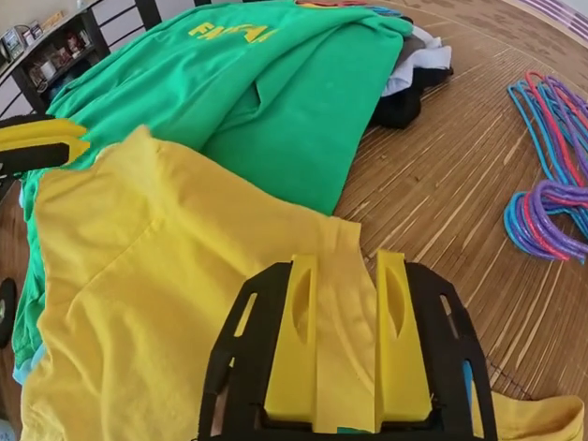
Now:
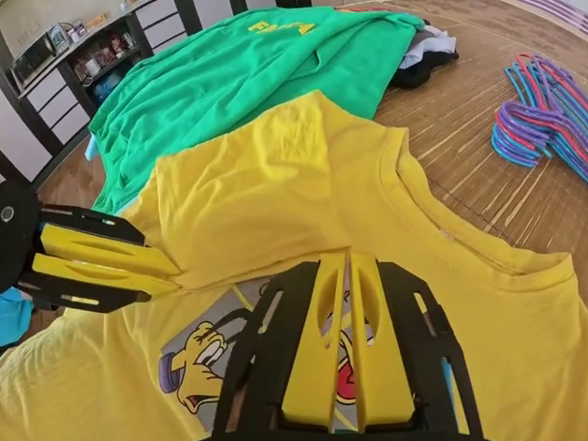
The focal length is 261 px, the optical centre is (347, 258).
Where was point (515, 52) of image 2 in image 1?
[515, 64]
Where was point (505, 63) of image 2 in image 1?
[505, 78]
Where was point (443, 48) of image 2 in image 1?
[437, 63]
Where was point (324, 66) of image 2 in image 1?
[268, 105]
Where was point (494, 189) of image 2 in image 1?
[507, 308]
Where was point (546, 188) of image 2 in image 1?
[565, 289]
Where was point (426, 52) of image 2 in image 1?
[416, 71]
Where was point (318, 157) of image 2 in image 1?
hidden
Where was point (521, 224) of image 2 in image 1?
[535, 358]
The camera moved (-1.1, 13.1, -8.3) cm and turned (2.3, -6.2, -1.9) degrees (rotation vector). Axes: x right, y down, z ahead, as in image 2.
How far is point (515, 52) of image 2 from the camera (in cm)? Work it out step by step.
In image 1: (515, 64)
Lens distortion: too large to triangulate
Depth by eye: about 47.7 cm
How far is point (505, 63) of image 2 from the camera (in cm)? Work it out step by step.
In image 1: (505, 78)
Lens distortion: too large to triangulate
Depth by eye: about 43.4 cm
